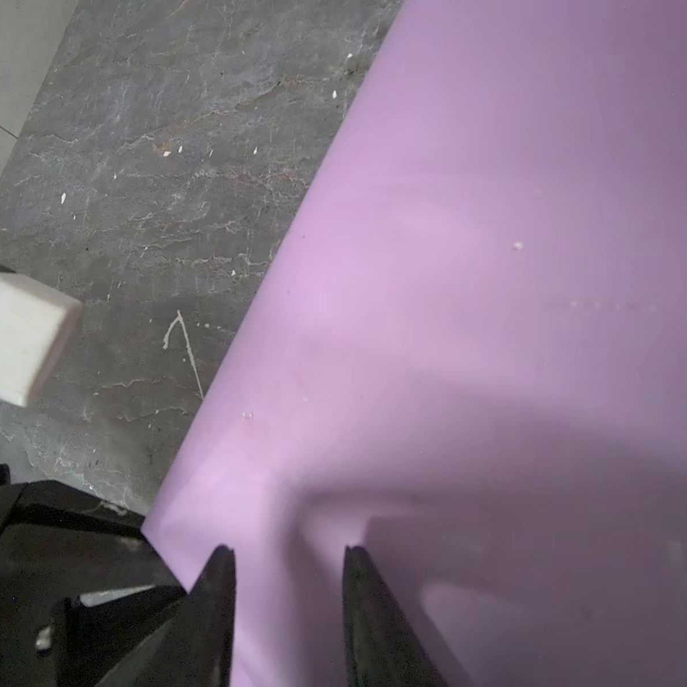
* **claw tip to the white bracket at [2, 344] distance:** 8.9 centimeters.
